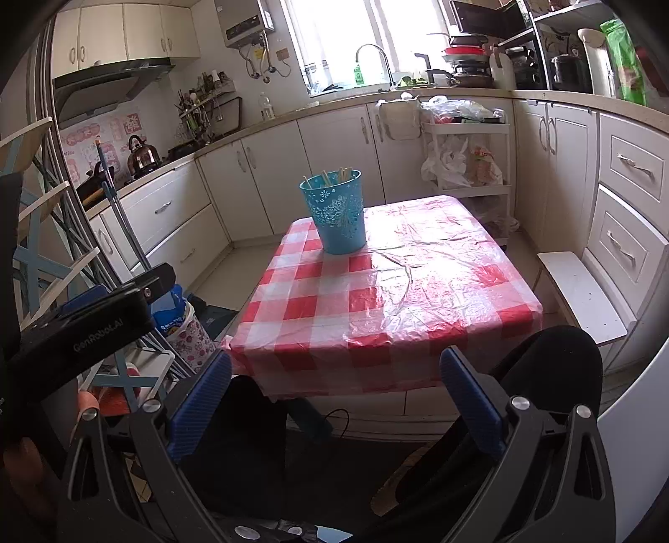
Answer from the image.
Which one is more in the foreground, the red-and-white checked cloth at pixel (385, 293) or the turquoise perforated bucket at pixel (338, 213)?

red-and-white checked cloth

How far do you reckon the spot at (388, 186) is from the spot at (310, 135)? I need it in cm. Number only.

49.8

Need to know the nearer one: the spot at (310, 135) or the spot at (481, 301).

spot at (481, 301)

